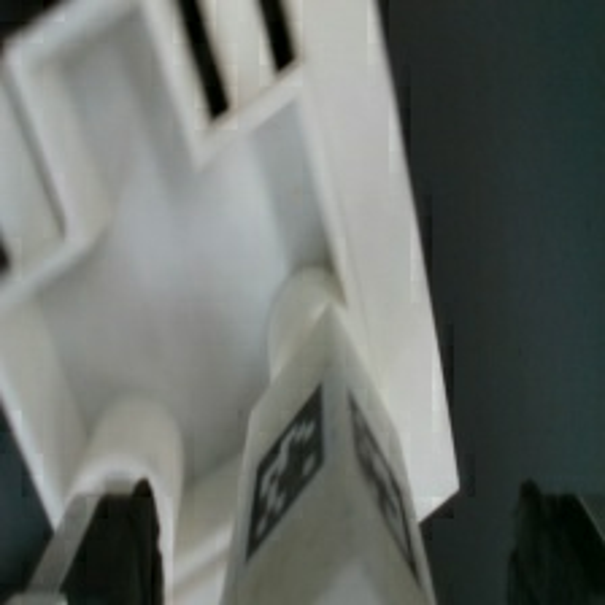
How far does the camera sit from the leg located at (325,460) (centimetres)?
About 8.1 cm from the camera.
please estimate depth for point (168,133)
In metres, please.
0.139 m from the camera.
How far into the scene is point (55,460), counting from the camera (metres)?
About 0.134 m.
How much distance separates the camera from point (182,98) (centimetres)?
About 11.5 cm from the camera.
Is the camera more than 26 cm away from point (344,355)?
no
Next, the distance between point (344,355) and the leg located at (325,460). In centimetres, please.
Straight line: 2.8 cm.
